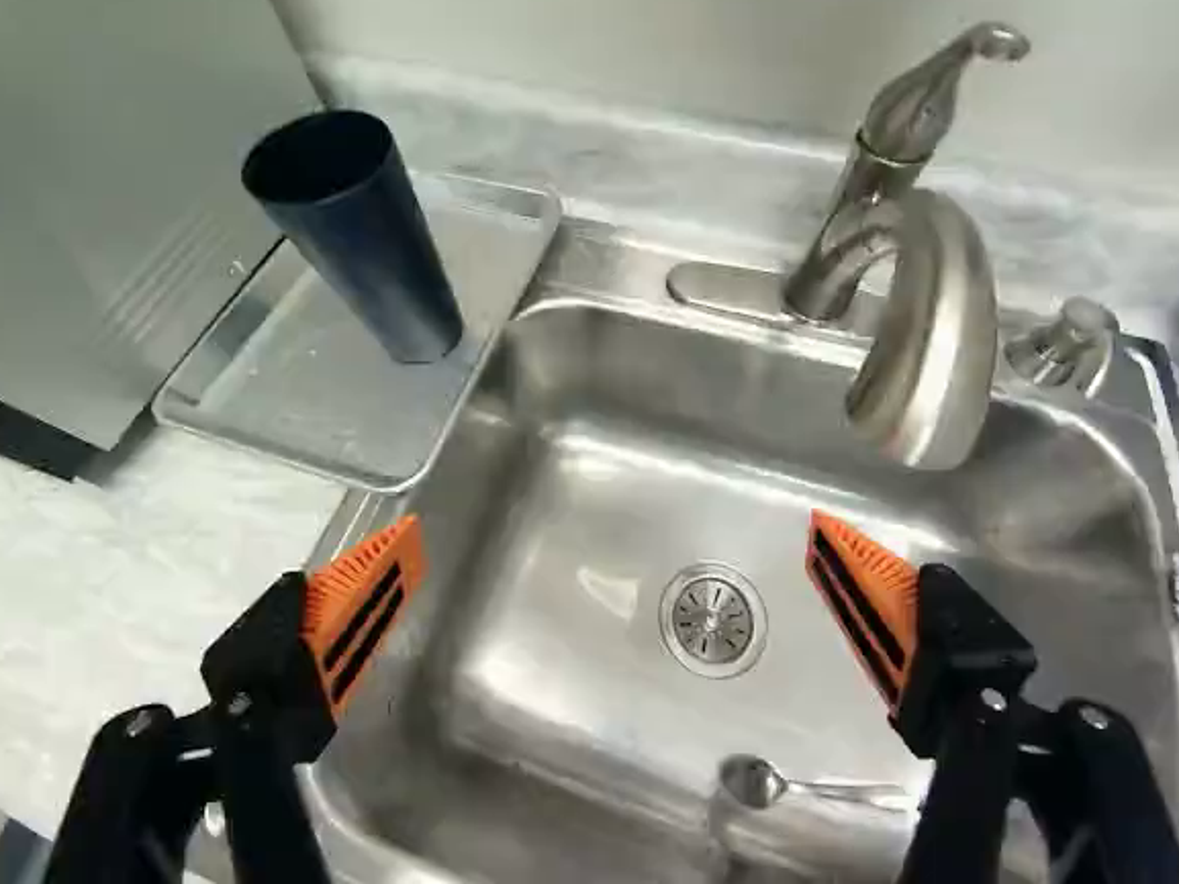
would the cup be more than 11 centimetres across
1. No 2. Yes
1
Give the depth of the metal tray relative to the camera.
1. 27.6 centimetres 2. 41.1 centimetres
2
